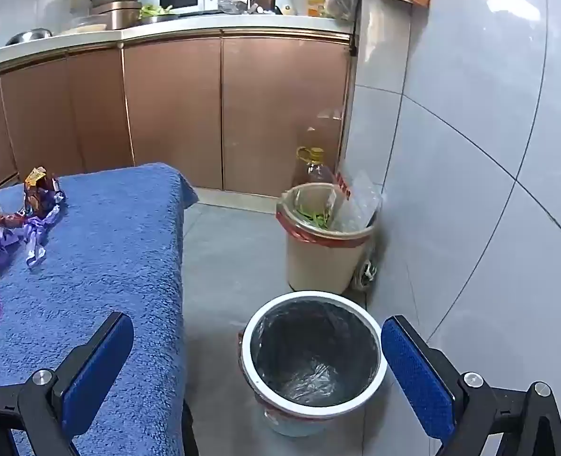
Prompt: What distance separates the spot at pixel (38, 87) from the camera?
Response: 57.2 cm

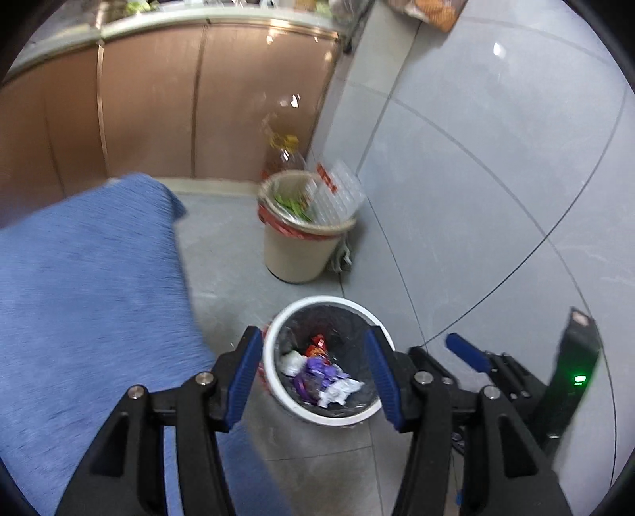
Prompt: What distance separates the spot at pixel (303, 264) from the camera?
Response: 71.8 cm

